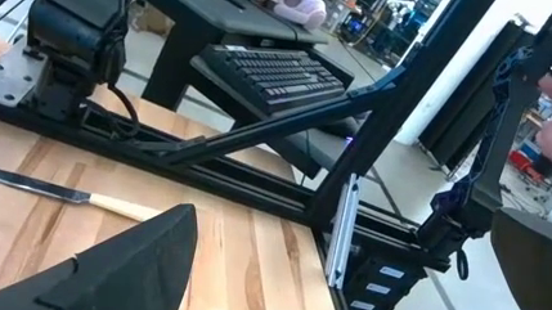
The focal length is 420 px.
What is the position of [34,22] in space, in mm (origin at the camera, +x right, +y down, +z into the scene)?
(-235, -130, 422)

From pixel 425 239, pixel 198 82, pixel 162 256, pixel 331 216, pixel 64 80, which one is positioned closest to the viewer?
pixel 162 256

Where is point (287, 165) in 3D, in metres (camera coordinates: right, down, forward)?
(0.022, 0.018, 0.728)

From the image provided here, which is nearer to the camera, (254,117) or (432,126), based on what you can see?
(254,117)

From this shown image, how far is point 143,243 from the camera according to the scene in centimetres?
8.3

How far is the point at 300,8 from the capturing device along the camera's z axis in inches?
41.98

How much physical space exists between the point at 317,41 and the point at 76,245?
88.4 centimetres

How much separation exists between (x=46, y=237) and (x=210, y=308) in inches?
6.18

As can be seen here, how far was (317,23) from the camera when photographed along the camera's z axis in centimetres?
110.7

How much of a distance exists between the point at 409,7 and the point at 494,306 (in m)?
3.185

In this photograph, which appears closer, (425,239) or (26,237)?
(26,237)

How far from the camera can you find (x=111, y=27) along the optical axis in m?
0.437

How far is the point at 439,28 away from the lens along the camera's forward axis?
0.473 meters

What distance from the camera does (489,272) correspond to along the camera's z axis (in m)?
3.018

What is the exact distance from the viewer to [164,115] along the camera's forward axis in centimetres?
65.1

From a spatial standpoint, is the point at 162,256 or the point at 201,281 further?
the point at 201,281

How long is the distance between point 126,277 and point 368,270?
629 millimetres

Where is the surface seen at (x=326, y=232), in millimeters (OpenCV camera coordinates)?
(74, 112, 606)

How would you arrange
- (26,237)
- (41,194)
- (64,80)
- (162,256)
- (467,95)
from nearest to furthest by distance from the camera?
(162,256) < (26,237) < (41,194) < (64,80) < (467,95)

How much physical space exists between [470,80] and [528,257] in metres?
4.498

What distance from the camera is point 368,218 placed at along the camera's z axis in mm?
681

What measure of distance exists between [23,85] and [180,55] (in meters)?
0.309

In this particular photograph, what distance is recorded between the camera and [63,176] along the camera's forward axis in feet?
1.459
